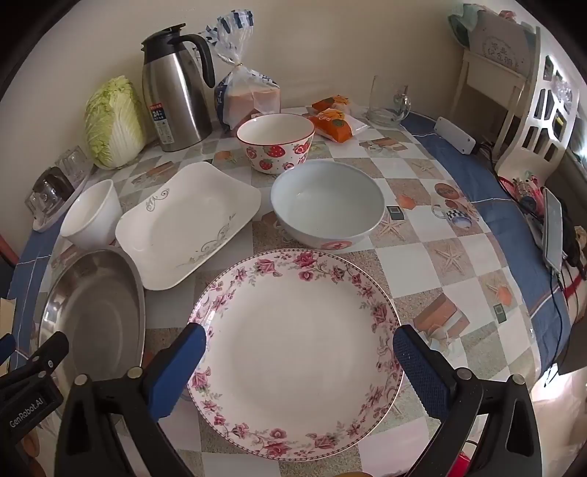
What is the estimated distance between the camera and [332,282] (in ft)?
0.676

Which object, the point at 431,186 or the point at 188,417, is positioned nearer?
the point at 188,417

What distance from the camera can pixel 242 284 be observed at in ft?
0.667

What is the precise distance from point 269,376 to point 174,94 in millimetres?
468

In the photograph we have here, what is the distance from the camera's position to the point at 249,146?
25.9 centimetres

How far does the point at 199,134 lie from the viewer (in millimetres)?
385

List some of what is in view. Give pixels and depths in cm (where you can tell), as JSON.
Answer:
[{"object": "round floral plate", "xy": [297, 348], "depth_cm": 18.0}, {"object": "pale round bowl", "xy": [326, 205], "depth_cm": 25.5}, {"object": "strawberry bowl", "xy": [275, 146], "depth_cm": 25.3}, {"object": "square white plate", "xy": [183, 228], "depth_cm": 25.4}, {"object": "power strip", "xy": [455, 135], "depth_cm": 38.5}, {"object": "glass", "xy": [381, 102]}]

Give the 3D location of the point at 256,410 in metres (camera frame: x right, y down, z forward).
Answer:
(-0.033, 0.122, 0.149)

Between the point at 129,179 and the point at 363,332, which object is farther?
the point at 129,179

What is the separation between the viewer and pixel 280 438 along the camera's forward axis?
13.1cm

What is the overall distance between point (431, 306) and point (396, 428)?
12.7 cm

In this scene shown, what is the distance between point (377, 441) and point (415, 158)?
43.1cm

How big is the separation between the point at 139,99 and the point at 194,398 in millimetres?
552

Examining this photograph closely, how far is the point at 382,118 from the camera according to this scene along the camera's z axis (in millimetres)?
417

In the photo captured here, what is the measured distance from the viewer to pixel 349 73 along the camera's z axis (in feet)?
1.357

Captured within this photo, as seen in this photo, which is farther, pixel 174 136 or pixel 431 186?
pixel 174 136

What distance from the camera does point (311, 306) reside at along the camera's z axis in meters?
0.200

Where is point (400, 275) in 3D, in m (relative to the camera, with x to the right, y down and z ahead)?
(0.109, 0.018, 0.222)
